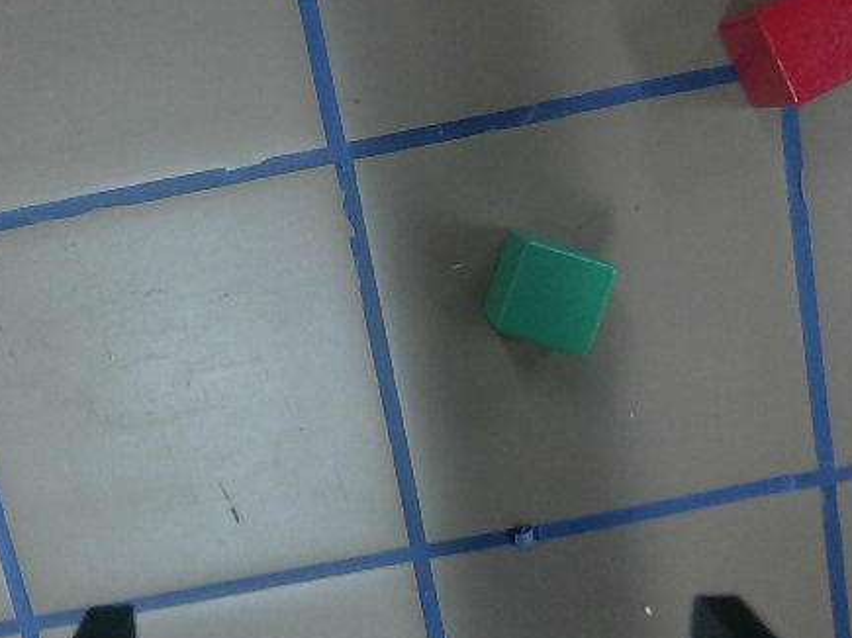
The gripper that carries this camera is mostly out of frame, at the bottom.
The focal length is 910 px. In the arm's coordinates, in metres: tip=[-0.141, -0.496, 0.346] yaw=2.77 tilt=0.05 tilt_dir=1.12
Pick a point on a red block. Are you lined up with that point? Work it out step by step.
Red block: pixel (811, 38)
Spot straight below the gripper: (365, 298)
Error right in the picture ~ 0.211 m
Error up in the picture ~ 0.128 m
Picture right, in the arm's axes = (cos(yaw), sin(yaw)) = (cos(2.77), sin(2.77)) = (-0.932, 0.363)
Picture up, in the arm's axes = (-sin(yaw), cos(yaw)) = (-0.363, -0.932)
Move = error right * picture right + error up * picture up = 0.211 * (-0.932, 0.363) + 0.128 * (-0.363, -0.932) = (-0.243, -0.043) m
Goal = tip + move = (-0.141, -0.496) + (-0.243, -0.043) = (-0.384, -0.539) m
Distance to move = sqrt((-0.243)**2 + (-0.043)**2) = 0.247 m
Lined up (within 0.02 m)? 0.247 >= 0.02, so no
